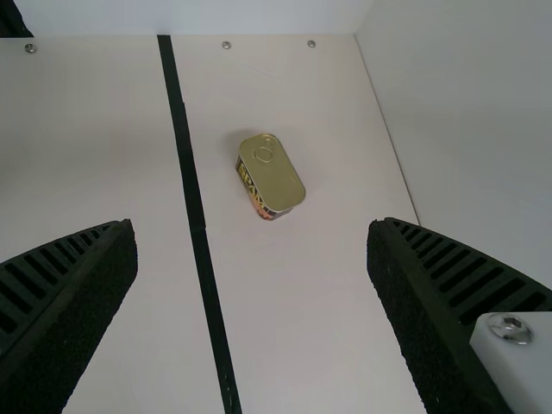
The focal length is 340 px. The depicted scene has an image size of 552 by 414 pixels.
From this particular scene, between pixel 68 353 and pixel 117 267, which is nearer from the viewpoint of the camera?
pixel 68 353

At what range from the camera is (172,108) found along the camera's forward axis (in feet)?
1.50

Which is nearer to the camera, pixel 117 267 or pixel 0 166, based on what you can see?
pixel 117 267

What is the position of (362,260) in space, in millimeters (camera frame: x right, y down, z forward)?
(115, 72, 454)

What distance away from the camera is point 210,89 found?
48.0 cm

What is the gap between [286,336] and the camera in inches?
15.70

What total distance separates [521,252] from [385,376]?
0.21 metres

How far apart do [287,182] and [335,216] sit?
0.10 meters

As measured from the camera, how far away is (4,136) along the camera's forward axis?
39.4 centimetres

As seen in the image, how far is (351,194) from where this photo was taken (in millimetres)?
481

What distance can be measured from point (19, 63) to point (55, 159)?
0.468ft

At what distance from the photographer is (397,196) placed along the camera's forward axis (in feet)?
1.64

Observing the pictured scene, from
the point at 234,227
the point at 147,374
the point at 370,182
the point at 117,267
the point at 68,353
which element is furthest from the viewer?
the point at 370,182

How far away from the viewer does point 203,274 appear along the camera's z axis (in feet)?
1.31

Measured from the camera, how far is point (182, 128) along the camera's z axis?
450 mm

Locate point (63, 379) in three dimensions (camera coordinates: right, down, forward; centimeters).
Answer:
(-4.6, 3.7, 7.2)

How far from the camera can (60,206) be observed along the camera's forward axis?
1.262 ft

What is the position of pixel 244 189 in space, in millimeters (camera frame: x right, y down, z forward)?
(-42, -22, 444)

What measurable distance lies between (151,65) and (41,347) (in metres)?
0.48

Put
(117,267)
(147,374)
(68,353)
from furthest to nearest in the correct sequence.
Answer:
(147,374) → (117,267) → (68,353)

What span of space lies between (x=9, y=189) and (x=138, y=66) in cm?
22.2

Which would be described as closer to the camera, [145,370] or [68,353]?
[68,353]

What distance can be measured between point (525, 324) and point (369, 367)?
1.302 feet
